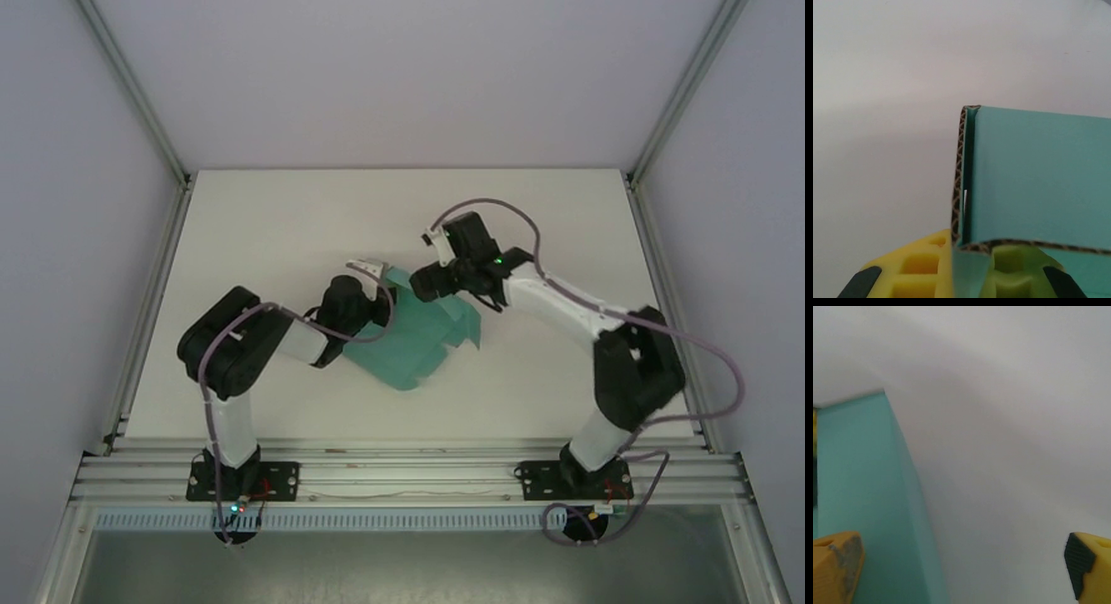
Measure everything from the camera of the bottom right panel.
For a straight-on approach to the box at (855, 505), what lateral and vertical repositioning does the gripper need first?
You'd go 2 inches left and 0 inches up.
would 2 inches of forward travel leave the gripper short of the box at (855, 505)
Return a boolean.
false
